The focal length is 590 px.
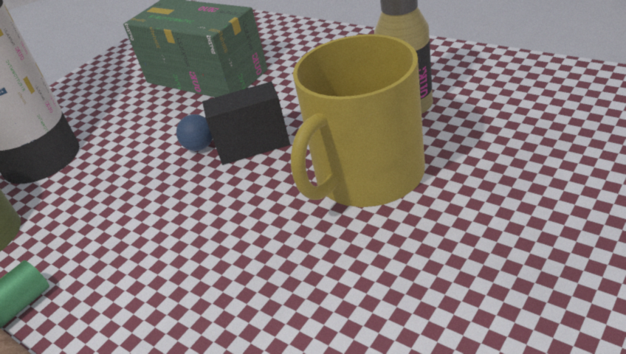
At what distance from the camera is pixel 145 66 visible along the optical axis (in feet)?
2.10

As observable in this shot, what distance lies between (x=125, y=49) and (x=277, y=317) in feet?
1.60

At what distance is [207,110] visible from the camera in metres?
0.49

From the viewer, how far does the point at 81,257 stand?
17.96 inches

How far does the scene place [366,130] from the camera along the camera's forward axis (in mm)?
398

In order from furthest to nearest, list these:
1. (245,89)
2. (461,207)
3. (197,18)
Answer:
(197,18), (245,89), (461,207)

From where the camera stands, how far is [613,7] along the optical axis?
2138mm

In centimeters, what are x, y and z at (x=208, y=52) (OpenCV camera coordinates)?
(-10.1, -12.0, 56.7)

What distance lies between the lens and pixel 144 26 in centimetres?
59.7

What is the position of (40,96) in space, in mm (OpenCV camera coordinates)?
(-242, -72, 522)

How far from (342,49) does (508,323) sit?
232mm

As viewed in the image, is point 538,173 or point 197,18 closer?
point 538,173

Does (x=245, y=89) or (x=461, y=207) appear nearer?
(x=461, y=207)

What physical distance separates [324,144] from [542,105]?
0.21 m

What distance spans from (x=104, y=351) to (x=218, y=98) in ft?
0.73

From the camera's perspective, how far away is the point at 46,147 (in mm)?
537

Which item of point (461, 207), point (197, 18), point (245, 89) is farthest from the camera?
point (197, 18)

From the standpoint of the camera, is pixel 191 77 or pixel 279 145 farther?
pixel 191 77

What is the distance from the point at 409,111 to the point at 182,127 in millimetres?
213

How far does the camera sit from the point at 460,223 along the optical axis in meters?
0.41

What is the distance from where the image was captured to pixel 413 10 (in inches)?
18.61

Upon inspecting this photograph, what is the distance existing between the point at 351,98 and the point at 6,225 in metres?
0.31

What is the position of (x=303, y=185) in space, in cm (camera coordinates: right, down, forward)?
(-0.7, 0.6, 40.2)
